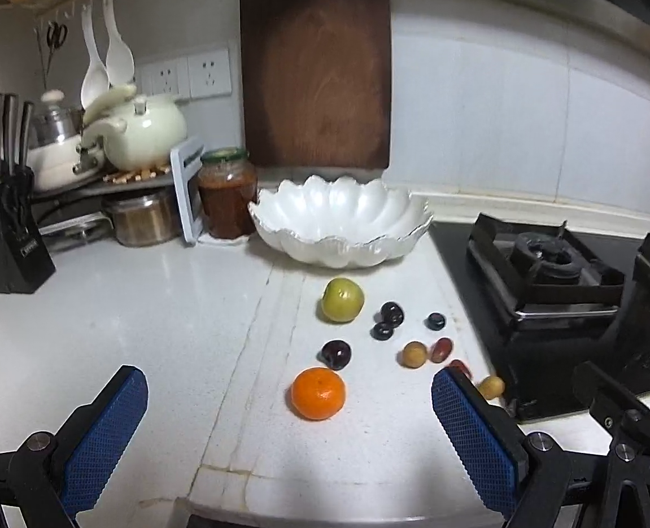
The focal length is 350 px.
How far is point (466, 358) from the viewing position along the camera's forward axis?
1.109 ft

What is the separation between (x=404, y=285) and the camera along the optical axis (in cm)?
46.1

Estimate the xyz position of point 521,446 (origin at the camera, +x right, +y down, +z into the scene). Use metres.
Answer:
(0.051, 0.045, 0.069)

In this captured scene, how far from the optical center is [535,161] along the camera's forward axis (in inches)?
24.58

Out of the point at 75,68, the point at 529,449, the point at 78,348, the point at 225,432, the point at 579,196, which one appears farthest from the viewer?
the point at 579,196

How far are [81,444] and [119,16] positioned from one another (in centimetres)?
79.9

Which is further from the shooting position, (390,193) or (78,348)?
(390,193)

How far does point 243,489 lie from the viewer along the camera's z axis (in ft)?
0.698

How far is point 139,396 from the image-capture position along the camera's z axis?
9.5 centimetres

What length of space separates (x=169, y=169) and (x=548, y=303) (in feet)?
1.955

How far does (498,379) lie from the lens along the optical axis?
28.3cm

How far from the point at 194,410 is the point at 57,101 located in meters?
0.612

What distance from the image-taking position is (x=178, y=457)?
0.231 metres

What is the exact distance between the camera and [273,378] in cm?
31.7

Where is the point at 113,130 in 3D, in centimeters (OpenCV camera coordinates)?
(-30.6, -20.1, 41.6)

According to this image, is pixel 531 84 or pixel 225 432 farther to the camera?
pixel 531 84

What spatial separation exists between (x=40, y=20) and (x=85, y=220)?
471 millimetres

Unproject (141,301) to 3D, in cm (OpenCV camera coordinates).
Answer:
(-24.7, 5.1, 42.1)

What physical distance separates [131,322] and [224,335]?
5.05 inches

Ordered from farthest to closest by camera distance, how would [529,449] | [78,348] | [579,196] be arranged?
1. [579,196]
2. [78,348]
3. [529,449]

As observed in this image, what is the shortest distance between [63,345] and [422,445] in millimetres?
413

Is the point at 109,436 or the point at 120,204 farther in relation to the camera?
the point at 120,204

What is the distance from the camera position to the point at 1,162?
1.061 ft
